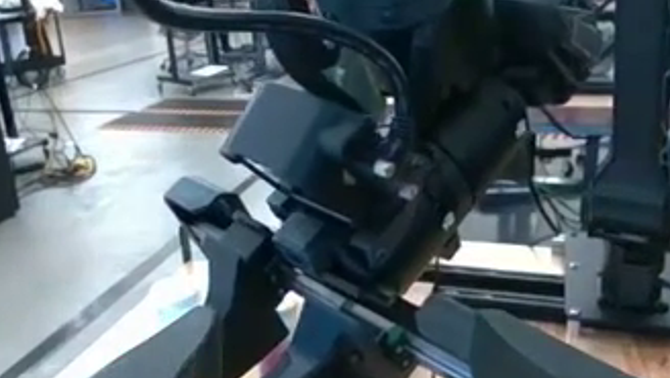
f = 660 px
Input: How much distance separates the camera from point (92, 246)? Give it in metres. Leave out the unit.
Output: 3.002
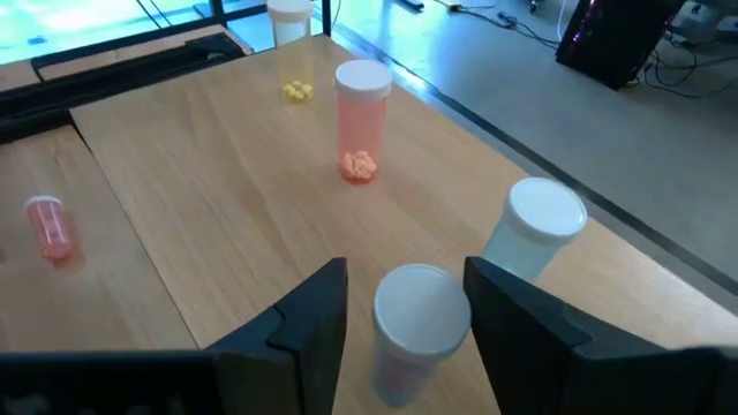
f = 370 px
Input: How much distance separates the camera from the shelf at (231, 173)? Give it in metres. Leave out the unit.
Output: 0.208
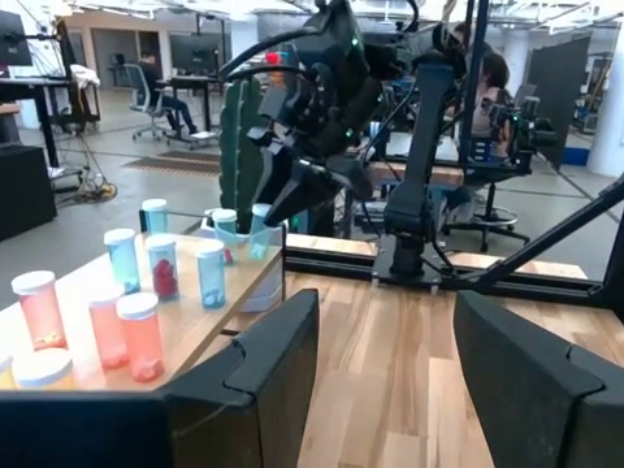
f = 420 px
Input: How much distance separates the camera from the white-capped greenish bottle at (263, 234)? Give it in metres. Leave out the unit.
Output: 0.515
